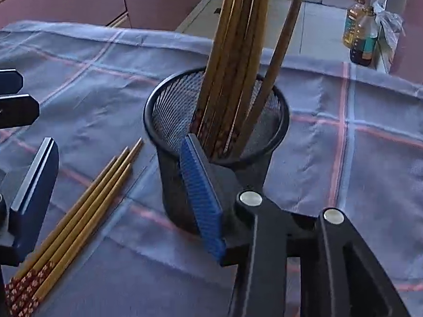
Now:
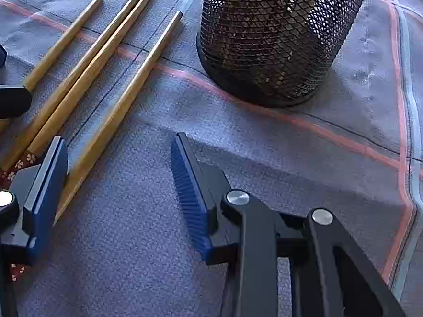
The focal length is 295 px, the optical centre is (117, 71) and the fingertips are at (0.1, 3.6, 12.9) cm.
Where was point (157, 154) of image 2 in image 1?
[126, 264]
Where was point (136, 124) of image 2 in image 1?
[113, 245]
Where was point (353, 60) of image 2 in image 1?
[287, 190]
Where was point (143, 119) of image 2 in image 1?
[118, 243]
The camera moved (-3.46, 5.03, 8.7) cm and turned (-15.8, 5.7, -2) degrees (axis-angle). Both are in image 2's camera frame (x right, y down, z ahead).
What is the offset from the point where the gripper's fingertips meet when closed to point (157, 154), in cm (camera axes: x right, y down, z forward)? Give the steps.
Same point in image 1: (126, 264)
Lens distortion: significant, but it mostly cancels in the depth
Without the rotation = (126, 264) rotated by (15.8, -5.7, 2) degrees = (93, 163)
Disparity in x = 93 - 157 = -64 px
Pixels from centre = 93 - 117 = -24 px
Depth = (focal length * move right - pixels from centre * move ahead) / disparity = (295 * (-3.46) - (-24) * 8.7) / (-64) = (-1020.7 - (-208.8)) / (-64) = -811.9 / (-64) = 12.7 cm
Right of the camera = (x - centre x) * depth / focal length = (157 - 117) * 12.7 / 295 = 1.7 cm
Down from the camera = (y - centre y) * depth / focal length = (154 - 71) * 12.7 / 295 = 3.6 cm
Offset = (right, down, depth) - fingertips = (1.7, 3.6, 12.7) - (0.1, 3.6, 12.9) = (1.6, 0.0, -0.2) cm
Between the fingers? yes
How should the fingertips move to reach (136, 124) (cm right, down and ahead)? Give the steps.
Same point in image 1: (113, 245)
Lens distortion: significant, but it mostly cancels in the depth
Without the rotation = (113, 245) rotated by (15.8, -5.7, 2) degrees = (81, 149)
Disparity in x = 81 - 136 = -55 px
Pixels from centre = 81 - 117 = -36 px
Depth = (focal length * move right - pixels from centre * move ahead) / disparity = (295 * (-3.46) - (-36) * 8.7) / (-55) = (-1020.7 - (-313.2)) / (-55) = -707.5 / (-55) = 12.9 cm
Right of the camera = (x - centre x) * depth / focal length = (136 - 117) * 12.9 / 295 = 0.8 cm
Down from the camera = (y - centre y) * depth / focal length = (124 - 71) * 12.9 / 295 = 2.3 cm
Offset = (right, down, depth) - fingertips = (0.8, 2.3, 12.9) - (0.1, 3.6, 12.9) = (0.7, -1.3, 0.0) cm
Between the fingers? maybe
